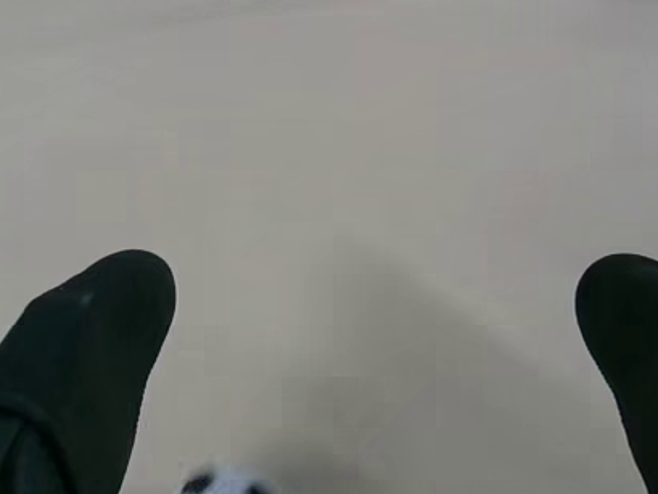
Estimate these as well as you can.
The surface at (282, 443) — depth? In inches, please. 5.0 inches
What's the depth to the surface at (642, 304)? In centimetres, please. 8.7 centimetres
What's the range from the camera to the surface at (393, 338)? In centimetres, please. 14.5 centimetres
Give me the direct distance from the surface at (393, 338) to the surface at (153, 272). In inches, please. 2.5 inches
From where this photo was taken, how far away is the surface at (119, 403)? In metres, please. 0.078 metres
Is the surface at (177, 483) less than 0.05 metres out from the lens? no
